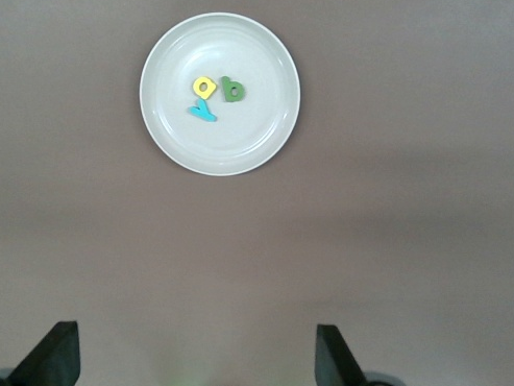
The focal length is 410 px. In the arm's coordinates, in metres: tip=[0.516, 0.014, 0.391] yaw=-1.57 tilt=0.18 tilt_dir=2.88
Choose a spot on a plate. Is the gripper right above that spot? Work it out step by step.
Plate: at (223, 133)
Going straight down, the gripper lands at: (230, 147)
Error right in the image ≈ -0.009 m
Error up in the image ≈ 0.019 m
Image right, in the arm's axes = (cos(yaw), sin(yaw)) = (cos(-1.57), sin(-1.57)) = (0.001, -1.000)
Image up, in the arm's axes = (-sin(yaw), cos(yaw)) = (1.000, 0.001)
Move = error right * image right + error up * image up = -0.009 * (0.001, -1.000) + 0.019 * (1.000, 0.001) = (0.019, 0.009) m
Target = tip + move = (0.516, 0.014) + (0.019, 0.009) = (0.535, 0.023) m
Distance to move = sqrt(0.019^2 + 0.009^2) = 0.021 m
Lined up (within 0.02 m)? 0.021 >= 0.02, so no
